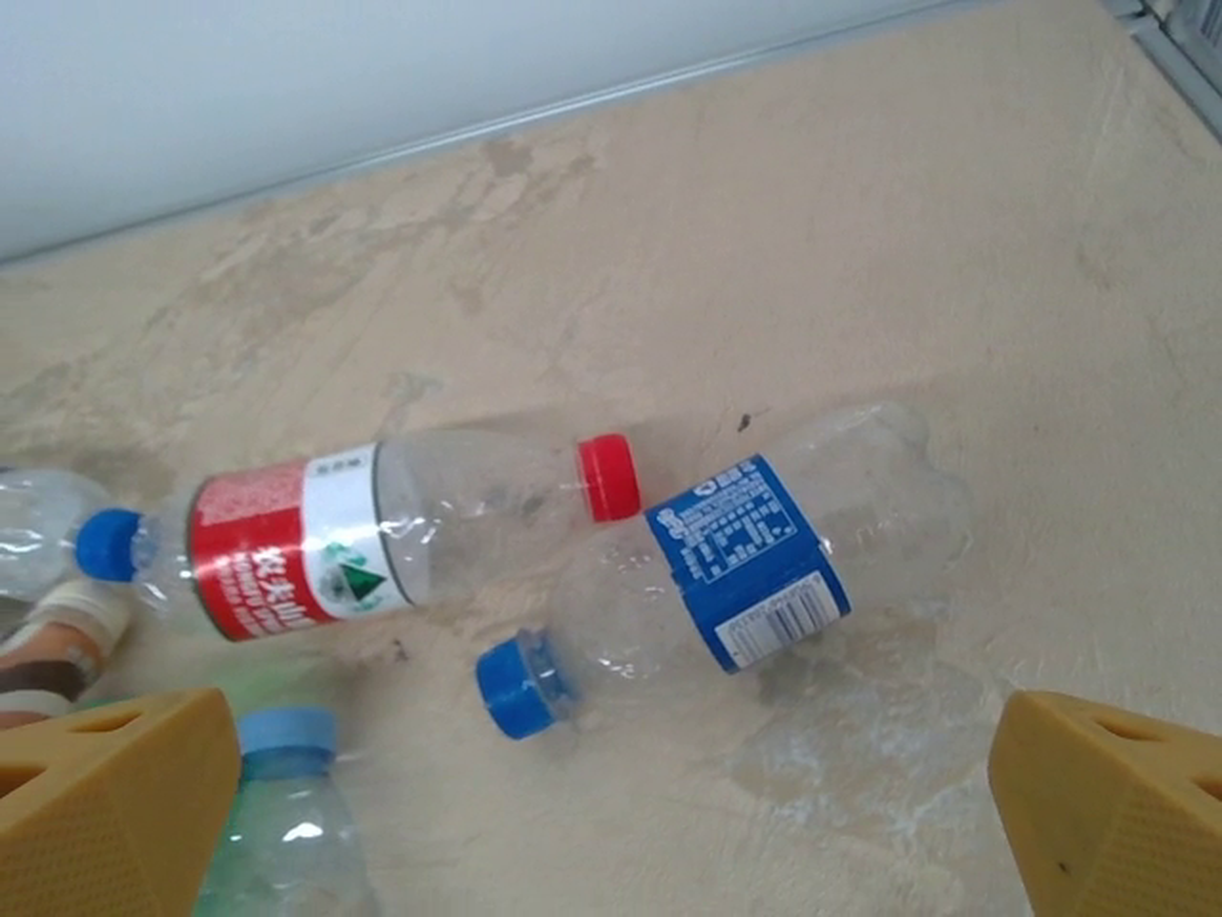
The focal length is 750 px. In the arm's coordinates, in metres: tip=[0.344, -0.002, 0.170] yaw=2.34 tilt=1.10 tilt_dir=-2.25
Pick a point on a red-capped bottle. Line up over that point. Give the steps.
Red-capped bottle: pixel (382, 535)
Where the gripper would land: (742, 875)
Offset right in the picture: about -0.103 m
Offset up in the picture: about 0.096 m
Picture right, in the arm's axes = (cos(yaw), sin(yaw)) = (cos(2.34), sin(2.34)) = (-0.696, 0.718)
Picture up, in the arm's axes = (-sin(yaw), cos(yaw)) = (-0.718, -0.696)
Move = offset right * picture right + offset up * picture up = -0.103 * (-0.696, 0.718) + 0.096 * (-0.718, -0.696) = (0.003, -0.141) m
Target = tip + move = (0.344, -0.002) + (0.003, -0.141) = (0.347, -0.143) m
Distance to move = sqrt(0.003^2 + (-0.141)^2) = 0.141 m
Lined up already (within 0.02 m)? 0.141 >= 0.02, so no
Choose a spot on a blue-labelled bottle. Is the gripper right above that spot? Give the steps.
Blue-labelled bottle: pixel (764, 564)
Where the gripper would land: (742, 875)
Offset right in the picture: about 0.019 m
Offset up in the picture: about 0.071 m
Picture right, in the arm's axes = (cos(yaw), sin(yaw)) = (cos(2.34), sin(2.34)) = (-0.696, 0.718)
Picture up, in the arm's axes = (-sin(yaw), cos(yaw)) = (-0.718, -0.696)
Move = offset right * picture right + offset up * picture up = 0.019 * (-0.696, 0.718) + 0.071 * (-0.718, -0.696) = (-0.064, -0.036) m
Target = tip + move = (0.344, -0.002) + (-0.064, -0.036) = (0.280, -0.038) m
Distance to move = sqrt((-0.064)^2 + (-0.036)^2) = 0.073 m
Lined up (within 0.02 m)? 0.073 >= 0.02, so no
